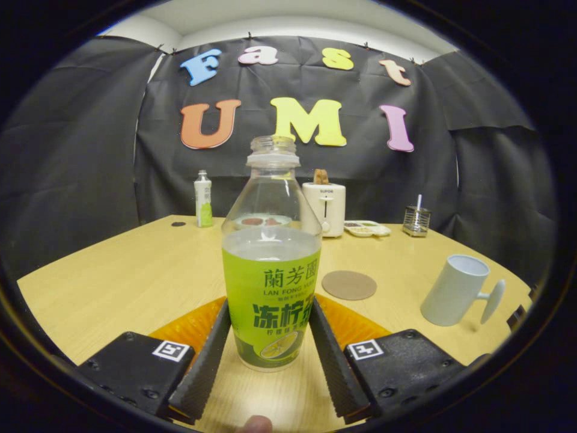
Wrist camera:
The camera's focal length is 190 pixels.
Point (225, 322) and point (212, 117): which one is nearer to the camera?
point (225, 322)
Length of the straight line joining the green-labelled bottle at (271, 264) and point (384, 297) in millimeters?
229mm
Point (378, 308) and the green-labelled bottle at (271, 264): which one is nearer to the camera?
the green-labelled bottle at (271, 264)
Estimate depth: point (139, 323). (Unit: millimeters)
138mm
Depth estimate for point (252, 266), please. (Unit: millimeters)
97mm
